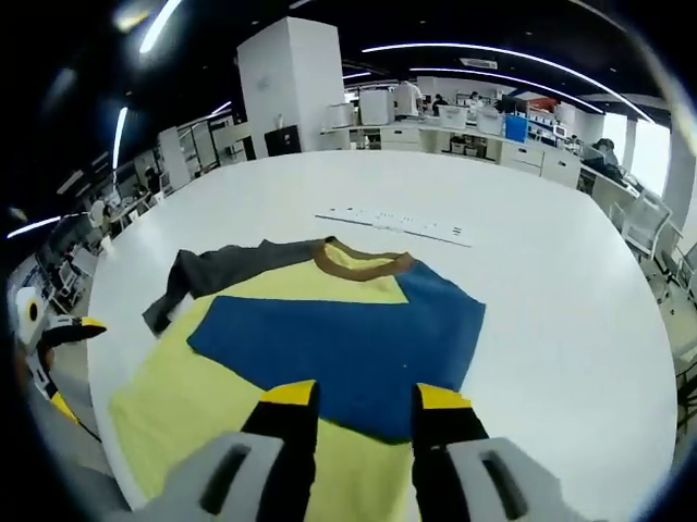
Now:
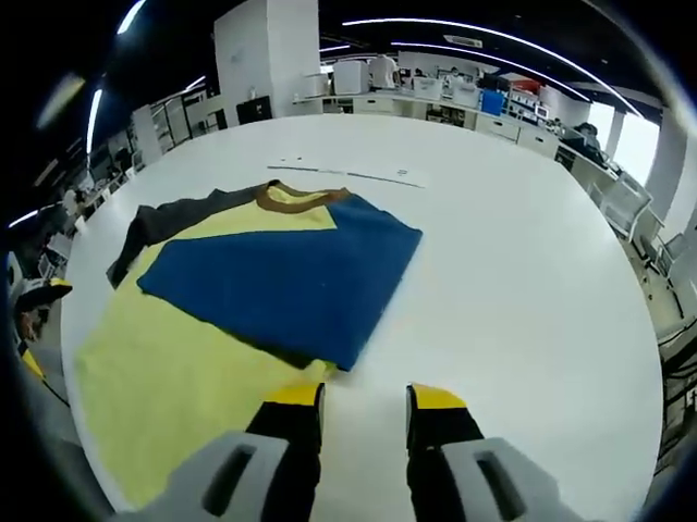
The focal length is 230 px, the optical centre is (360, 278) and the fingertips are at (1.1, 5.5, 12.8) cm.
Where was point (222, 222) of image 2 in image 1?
[279, 283]
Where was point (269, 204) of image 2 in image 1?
[330, 267]
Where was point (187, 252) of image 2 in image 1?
[241, 312]
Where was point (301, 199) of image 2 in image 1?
[364, 264]
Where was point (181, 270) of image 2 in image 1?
[235, 331]
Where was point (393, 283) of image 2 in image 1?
[466, 365]
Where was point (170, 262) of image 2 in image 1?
[222, 321]
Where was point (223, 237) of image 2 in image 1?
[283, 302]
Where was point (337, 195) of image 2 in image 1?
[402, 262]
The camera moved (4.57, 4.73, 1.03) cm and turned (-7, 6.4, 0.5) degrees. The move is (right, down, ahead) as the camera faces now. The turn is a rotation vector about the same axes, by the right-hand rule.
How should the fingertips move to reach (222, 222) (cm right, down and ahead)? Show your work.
Match in image 1: (279, 283)
Lens distortion: too large to triangulate
Depth by eye ≈ 25.6 cm
Right of the camera ≈ -18.0 cm
Down from the camera ≈ -7.4 cm
Offset = (right, down, depth) − fingertips = (-18.0, -7.4, 25.6) − (1.1, 5.5, 12.8) = (-19.1, -12.9, 12.8) cm
Is that point where the fingertips would close? no
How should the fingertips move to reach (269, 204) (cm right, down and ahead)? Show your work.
Match in image 1: (330, 267)
Lens distortion: too large to triangulate
Depth by eye ≈ 26.9 cm
Right of the camera ≈ -11.7 cm
Down from the camera ≈ -9.5 cm
Offset = (right, down, depth) − fingertips = (-11.7, -9.5, 26.9) − (1.1, 5.5, 12.8) = (-12.8, -15.0, 14.1) cm
Is that point where the fingertips would close? no
